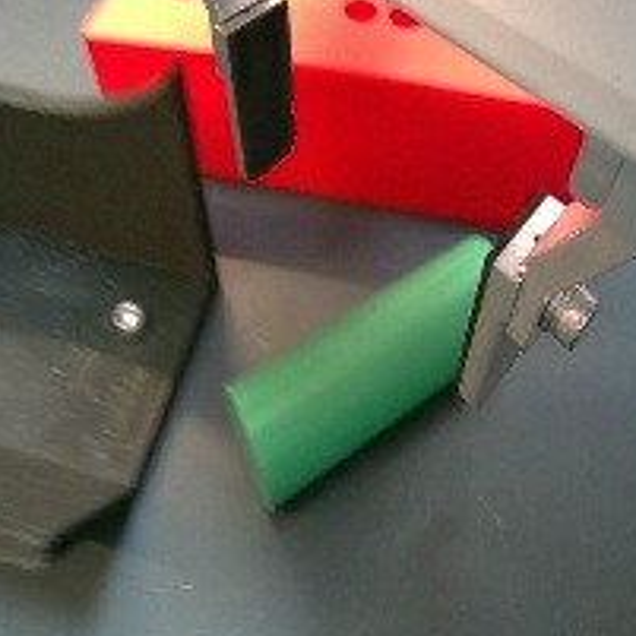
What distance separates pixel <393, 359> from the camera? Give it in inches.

Estimated at 6.1 in.

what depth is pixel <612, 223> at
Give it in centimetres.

8.8 cm.

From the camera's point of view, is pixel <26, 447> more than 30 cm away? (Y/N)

N

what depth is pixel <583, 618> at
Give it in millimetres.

143 mm.

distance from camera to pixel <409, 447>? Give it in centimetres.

Approximately 17.2 cm.

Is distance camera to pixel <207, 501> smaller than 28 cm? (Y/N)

Y

